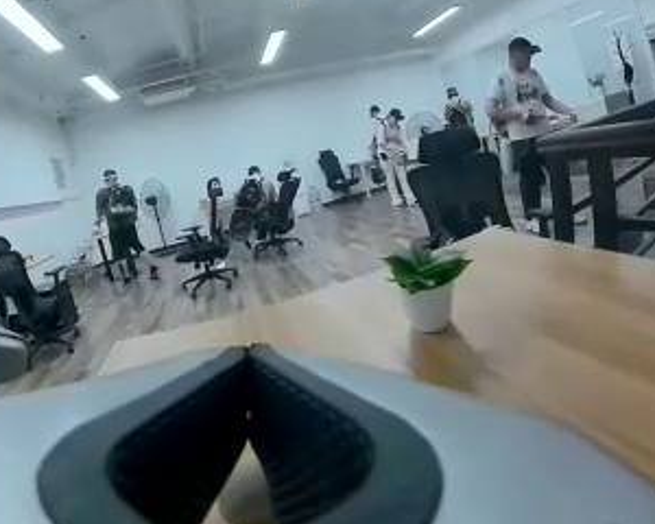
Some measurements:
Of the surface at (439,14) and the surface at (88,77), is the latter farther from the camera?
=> Nope
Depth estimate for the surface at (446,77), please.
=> Roughly 5.87 m
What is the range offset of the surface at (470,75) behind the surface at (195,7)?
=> Roughly 2.46 m
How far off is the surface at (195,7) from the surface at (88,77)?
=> Roughly 1.68 m
